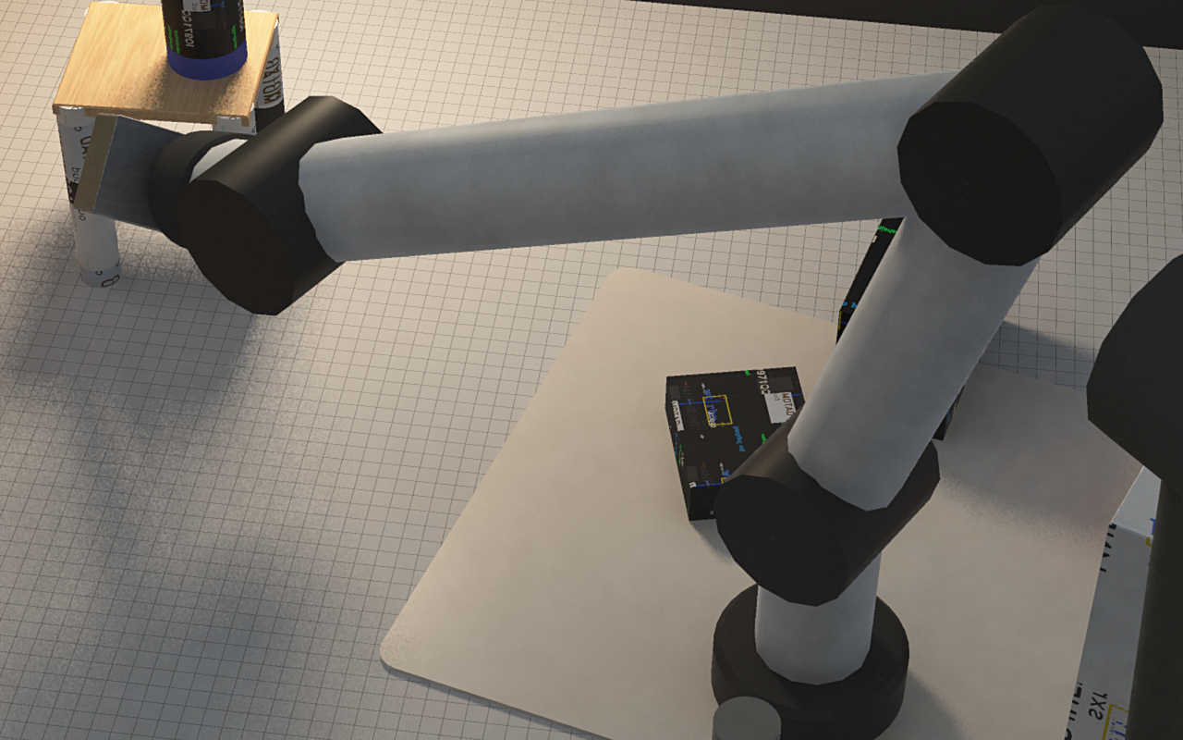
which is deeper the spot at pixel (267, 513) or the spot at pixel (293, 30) The spot at pixel (293, 30).
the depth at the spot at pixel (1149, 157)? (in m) About 1.74 meters.
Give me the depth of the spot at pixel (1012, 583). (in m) About 1.47 meters.
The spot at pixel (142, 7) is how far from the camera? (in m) About 1.62 meters.
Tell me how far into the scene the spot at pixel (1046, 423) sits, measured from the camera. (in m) About 1.56 meters.
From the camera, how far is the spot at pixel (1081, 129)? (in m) About 1.07 meters.
